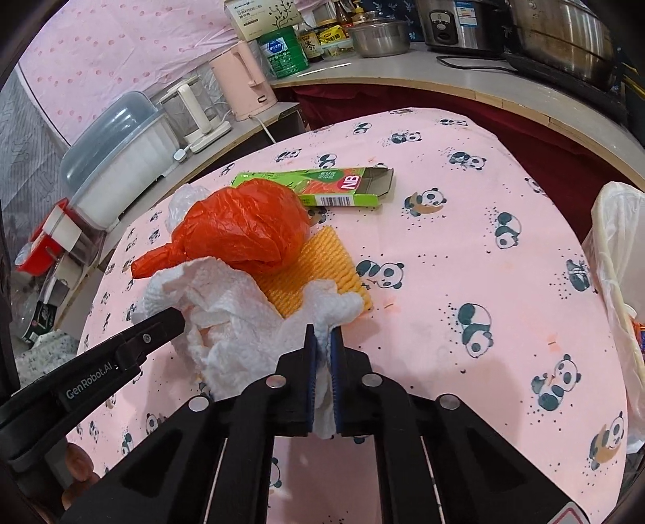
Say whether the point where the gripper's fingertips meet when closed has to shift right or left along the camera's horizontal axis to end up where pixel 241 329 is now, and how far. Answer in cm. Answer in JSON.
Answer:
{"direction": "left", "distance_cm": 4.7}

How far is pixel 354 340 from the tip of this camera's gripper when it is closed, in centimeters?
2.3

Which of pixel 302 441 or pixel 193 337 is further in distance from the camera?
pixel 193 337

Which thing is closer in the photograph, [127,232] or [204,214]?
[204,214]

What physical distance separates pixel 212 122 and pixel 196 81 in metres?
0.151

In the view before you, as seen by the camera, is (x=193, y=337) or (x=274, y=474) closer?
(x=274, y=474)

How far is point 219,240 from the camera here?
0.133 metres

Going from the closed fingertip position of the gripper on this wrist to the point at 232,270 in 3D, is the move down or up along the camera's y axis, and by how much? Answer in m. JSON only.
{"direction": "up", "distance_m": 0.037}

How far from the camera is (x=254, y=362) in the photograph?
0.123 m

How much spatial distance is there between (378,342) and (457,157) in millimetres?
189

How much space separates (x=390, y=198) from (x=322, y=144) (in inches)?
5.93

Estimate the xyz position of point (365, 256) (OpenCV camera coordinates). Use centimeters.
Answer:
(2.9, -1.1, 17.7)

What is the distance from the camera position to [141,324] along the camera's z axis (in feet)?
0.373

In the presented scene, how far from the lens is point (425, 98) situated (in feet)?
1.064

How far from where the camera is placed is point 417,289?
149 millimetres

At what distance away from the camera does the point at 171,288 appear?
0.123 m

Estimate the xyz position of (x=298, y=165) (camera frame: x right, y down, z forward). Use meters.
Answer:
(-0.030, -0.128, 0.283)

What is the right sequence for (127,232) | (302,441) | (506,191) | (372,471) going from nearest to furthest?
(372,471), (302,441), (506,191), (127,232)

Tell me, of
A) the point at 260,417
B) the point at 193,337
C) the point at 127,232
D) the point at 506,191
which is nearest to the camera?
the point at 260,417

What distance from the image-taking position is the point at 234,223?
129mm

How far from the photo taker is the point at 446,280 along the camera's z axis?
0.145 m

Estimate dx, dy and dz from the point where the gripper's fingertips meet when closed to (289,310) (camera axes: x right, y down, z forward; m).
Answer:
(-0.023, -0.012, 0.023)

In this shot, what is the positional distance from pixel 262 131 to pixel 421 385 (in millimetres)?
646

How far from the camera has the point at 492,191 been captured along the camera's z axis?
16.4cm

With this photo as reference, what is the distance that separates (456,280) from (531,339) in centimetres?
6.2

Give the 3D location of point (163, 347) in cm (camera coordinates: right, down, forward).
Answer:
(-14.9, 7.1, 19.0)

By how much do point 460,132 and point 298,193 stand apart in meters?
0.194
